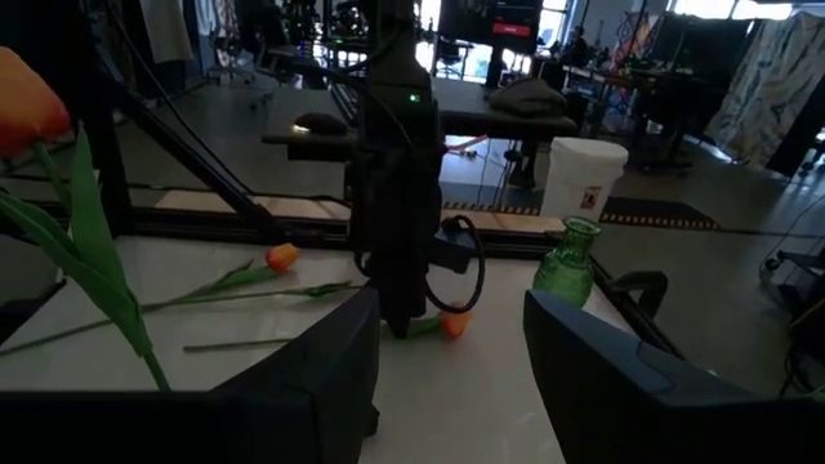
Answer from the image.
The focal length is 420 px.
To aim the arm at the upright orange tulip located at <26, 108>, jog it 17.9 centimetres to the left and 4.3 centimetres up.
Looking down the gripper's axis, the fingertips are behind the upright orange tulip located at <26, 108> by 9.0 centimetres.
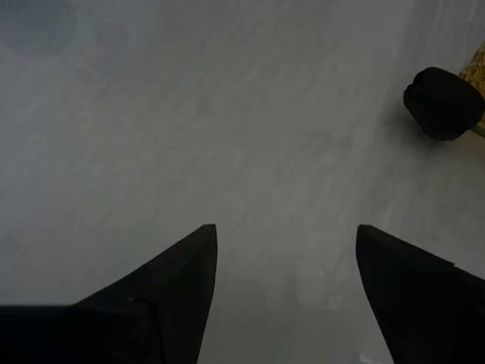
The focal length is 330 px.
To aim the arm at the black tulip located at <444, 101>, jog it 9.4 centimetres to the right and 3.7 centimetres up.
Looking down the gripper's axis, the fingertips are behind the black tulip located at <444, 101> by 9.3 centimetres.
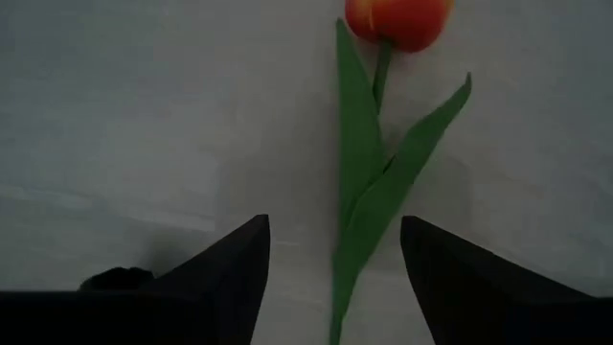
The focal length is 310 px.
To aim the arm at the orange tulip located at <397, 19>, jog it 1.8 centimetres to the right and 6.7 centimetres up.
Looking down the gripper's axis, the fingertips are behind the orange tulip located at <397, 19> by 1.6 centimetres.
